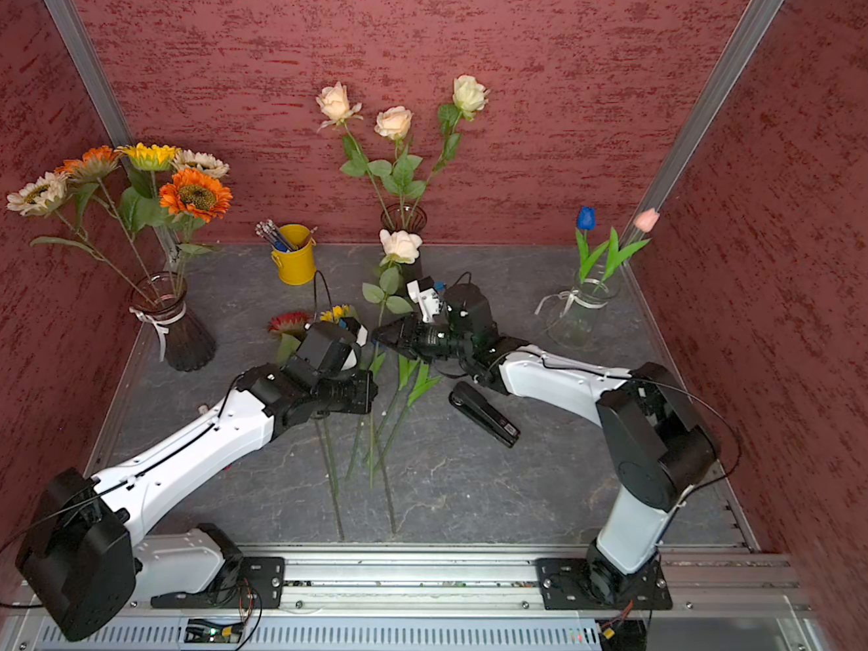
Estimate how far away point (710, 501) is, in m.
0.852
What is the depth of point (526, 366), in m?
0.638
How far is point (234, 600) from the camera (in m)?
0.735
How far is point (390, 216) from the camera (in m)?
1.009
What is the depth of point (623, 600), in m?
0.690
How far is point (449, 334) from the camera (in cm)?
77.4
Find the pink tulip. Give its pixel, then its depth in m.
(619, 252), 0.919 m
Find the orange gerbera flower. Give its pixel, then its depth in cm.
(97, 162), 74.6 cm
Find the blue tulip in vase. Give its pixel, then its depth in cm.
(586, 216), 89.0 cm
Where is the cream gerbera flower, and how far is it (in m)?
(186, 158), 0.800 m
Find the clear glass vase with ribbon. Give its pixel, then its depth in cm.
(581, 307), 95.8 cm
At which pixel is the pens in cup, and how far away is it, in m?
(267, 229), 1.024 m
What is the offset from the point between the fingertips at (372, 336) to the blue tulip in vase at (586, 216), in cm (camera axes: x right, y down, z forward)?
40.1, -22.4, 2.6
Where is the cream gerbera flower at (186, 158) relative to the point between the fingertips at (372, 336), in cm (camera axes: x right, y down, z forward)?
-31.2, -30.5, -6.3
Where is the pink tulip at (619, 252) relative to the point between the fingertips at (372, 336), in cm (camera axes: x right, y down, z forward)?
47.8, -15.7, 5.6
